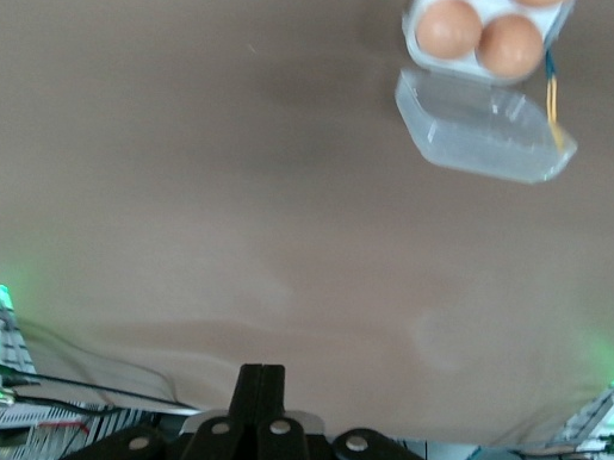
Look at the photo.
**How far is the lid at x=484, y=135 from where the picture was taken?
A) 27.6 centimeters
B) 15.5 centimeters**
A

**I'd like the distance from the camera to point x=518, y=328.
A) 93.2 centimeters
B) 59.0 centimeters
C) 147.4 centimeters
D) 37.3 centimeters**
B

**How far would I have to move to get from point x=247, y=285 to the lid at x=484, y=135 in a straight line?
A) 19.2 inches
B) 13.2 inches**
B

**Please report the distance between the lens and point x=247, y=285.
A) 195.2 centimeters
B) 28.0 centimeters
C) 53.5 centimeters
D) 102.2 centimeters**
C

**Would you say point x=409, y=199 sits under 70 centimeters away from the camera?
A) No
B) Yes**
B

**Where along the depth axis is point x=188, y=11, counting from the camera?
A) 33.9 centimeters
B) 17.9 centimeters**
A

